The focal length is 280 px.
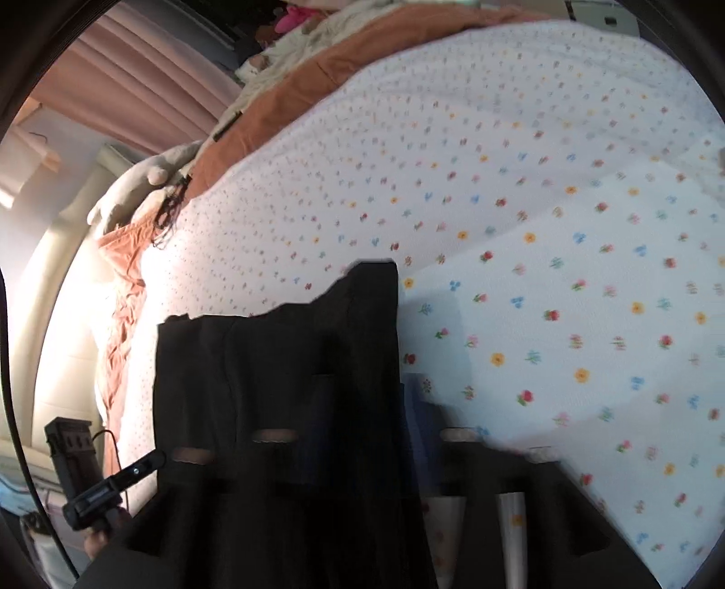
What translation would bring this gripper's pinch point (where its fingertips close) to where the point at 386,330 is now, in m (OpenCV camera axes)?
(0.009, -0.027, 0.016)

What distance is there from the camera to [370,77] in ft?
1.053

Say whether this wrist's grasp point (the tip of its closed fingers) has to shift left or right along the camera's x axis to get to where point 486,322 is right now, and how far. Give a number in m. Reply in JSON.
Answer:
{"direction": "right", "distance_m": 0.057}

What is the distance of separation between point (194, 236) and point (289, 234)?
1.315 ft

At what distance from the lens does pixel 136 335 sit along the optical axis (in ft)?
1.950

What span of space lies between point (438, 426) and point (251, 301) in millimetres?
226

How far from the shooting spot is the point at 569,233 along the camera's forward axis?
112 mm

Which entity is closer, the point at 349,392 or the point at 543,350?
the point at 543,350

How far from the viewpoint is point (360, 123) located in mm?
285

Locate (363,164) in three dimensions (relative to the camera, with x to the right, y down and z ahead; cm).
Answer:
(-0.3, -14.3, 24.3)

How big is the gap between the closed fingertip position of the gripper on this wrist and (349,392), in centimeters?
1.2

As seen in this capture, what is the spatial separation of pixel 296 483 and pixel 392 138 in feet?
0.915

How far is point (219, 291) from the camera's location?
314 mm

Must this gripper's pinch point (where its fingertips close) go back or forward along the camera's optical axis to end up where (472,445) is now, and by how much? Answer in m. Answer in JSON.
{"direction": "back", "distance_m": 0.058}

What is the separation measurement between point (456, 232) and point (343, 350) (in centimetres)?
9.6

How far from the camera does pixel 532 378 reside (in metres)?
0.104

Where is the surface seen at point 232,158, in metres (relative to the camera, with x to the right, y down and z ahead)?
(-0.291, -0.334, 0.490)

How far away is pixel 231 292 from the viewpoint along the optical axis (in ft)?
0.958

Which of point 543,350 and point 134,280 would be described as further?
point 134,280

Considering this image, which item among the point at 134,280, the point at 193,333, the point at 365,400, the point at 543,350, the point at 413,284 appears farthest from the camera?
the point at 134,280

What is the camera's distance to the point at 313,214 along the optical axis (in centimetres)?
25.5

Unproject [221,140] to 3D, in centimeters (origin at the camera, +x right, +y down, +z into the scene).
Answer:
(-34.7, -41.1, 50.9)

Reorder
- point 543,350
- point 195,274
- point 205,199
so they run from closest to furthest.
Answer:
point 543,350 < point 195,274 < point 205,199

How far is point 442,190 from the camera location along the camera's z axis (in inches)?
6.90

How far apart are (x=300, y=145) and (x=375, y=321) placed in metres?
0.350

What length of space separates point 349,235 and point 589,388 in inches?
7.39

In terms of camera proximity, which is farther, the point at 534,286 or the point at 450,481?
the point at 534,286
